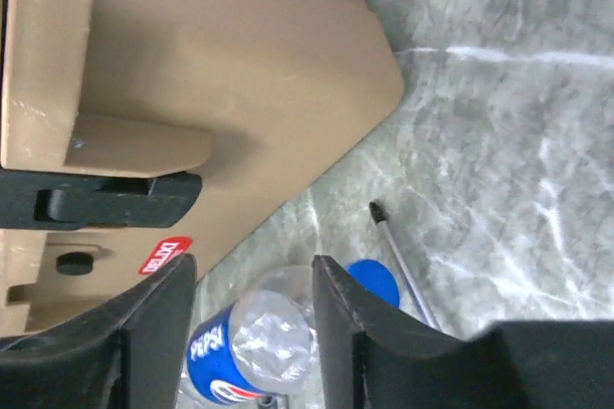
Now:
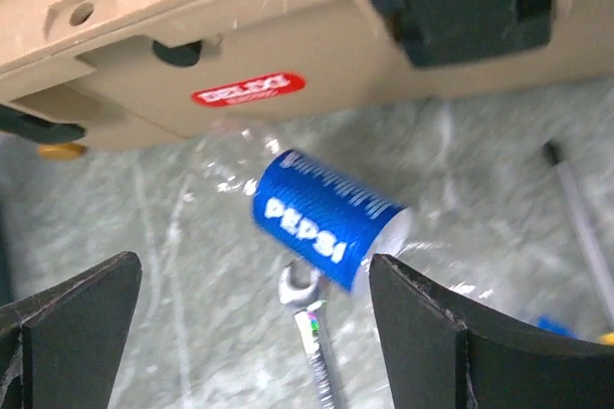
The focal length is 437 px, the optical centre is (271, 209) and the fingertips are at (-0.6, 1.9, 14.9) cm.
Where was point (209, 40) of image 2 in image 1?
[88, 251]
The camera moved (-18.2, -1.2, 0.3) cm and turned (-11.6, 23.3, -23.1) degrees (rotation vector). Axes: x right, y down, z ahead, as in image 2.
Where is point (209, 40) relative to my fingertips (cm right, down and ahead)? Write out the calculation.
Same point in image 1: (88, 251)
Lens distortion: small
Corrected for the turn = (88, 251) rotated by (11.6, -23.3, 23.1) degrees = (-167, 15)
Shift in x = -167 - 209 = -376 px
Pixels from centre = -167 - 271 = -438 px
Depth = (focal length × move right - pixels from centre × move ahead) / shift = (437 × (-18.2) - (-438) × 0.3) / (-376) = (-7953.4 - (-131.4)) / (-376) = -7822 / (-376) = 20.8 cm
Right of the camera = (x - centre x) × depth / focal length = (209 - 271) × 20.8 / 437 = -3.0 cm
Down from the camera = (y - centre y) × depth / focal length = (40 - 209) × 20.8 / 437 = -8.0 cm
From the fingertips = (right, down, depth) - fingertips = (-3.0, -8.0, 20.8) - (-0.6, 1.9, 14.9) = (-2.4, -9.9, 5.9) cm
Between the fingers? no
